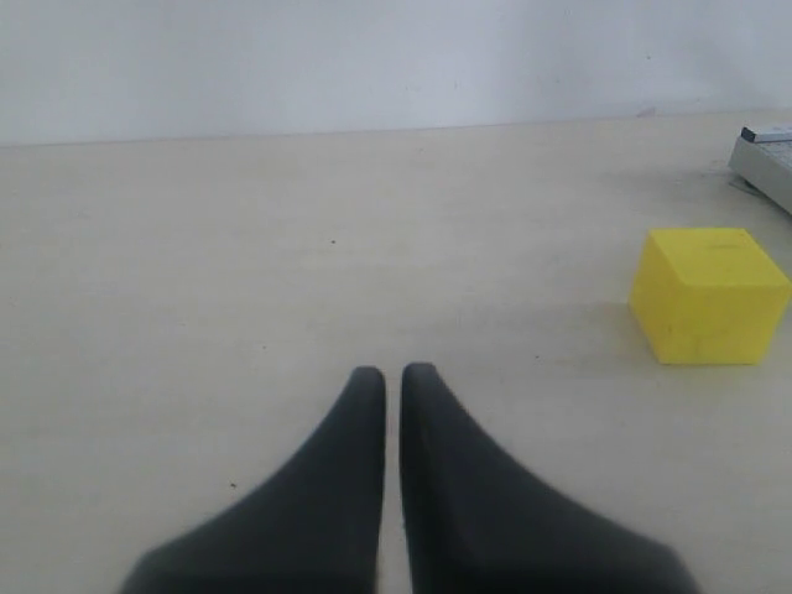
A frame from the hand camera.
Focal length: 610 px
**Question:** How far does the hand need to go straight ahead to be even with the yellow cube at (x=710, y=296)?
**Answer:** About 216 mm along the axis.

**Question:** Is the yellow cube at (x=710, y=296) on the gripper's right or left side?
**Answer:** The answer is right.

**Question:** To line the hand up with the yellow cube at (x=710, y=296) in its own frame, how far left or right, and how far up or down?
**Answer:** It's 176 mm to the right and 63 mm down.

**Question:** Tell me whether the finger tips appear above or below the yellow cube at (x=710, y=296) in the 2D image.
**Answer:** In the 2D image, the finger tips are below the yellow cube at (x=710, y=296).

